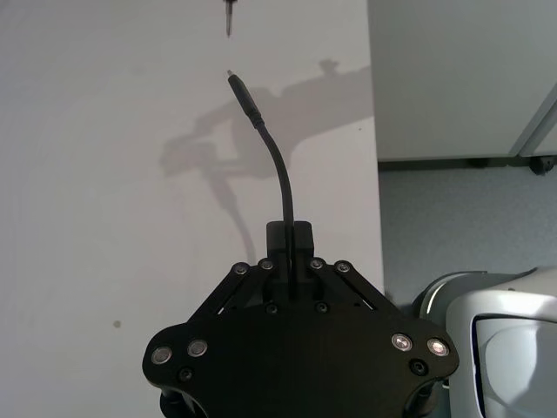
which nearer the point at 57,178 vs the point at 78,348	The point at 78,348
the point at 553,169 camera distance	152.9 cm
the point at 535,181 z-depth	150.6 cm
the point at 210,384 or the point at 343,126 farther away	The point at 343,126
